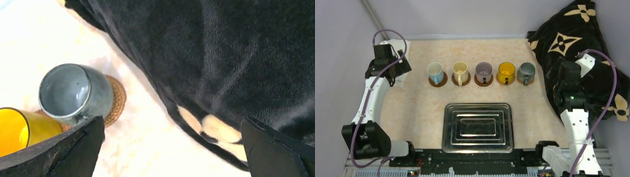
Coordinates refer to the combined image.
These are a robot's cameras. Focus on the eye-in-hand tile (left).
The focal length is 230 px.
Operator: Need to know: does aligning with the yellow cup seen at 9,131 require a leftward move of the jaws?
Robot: yep
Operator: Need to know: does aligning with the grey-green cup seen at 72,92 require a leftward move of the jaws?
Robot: yep
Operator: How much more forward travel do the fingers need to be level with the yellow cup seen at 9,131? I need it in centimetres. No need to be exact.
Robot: About 10 cm.
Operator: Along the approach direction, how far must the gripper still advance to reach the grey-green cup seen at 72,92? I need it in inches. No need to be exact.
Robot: About 7 in, forward only.
